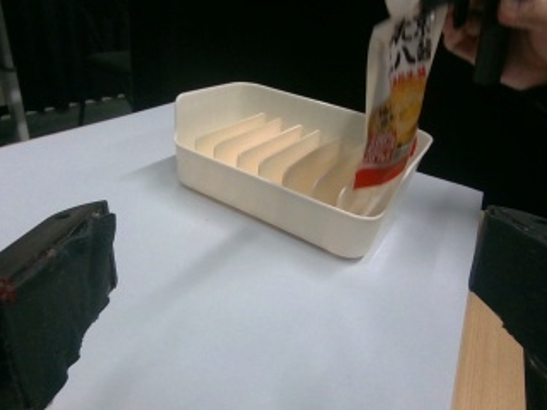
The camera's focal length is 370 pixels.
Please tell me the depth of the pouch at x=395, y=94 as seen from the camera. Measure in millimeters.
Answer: 265 mm.
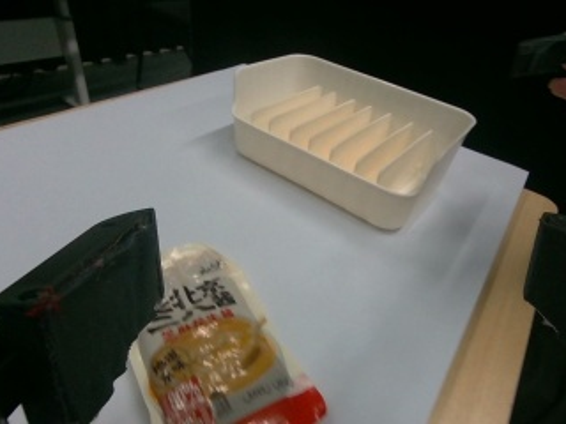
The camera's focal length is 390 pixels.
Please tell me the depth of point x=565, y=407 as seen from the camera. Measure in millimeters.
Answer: 245 mm.
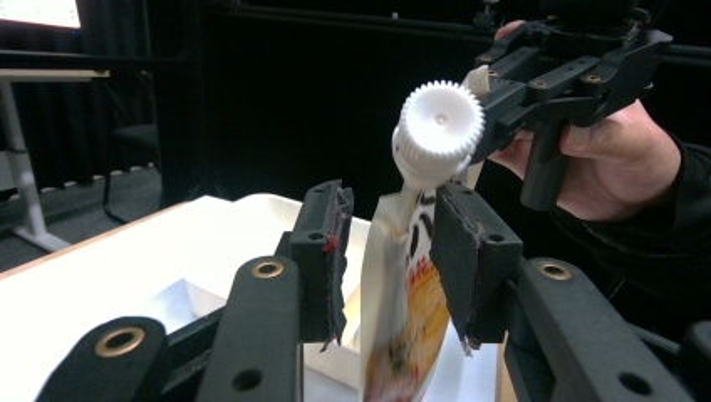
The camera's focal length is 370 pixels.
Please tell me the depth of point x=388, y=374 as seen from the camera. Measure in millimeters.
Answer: 143 mm.
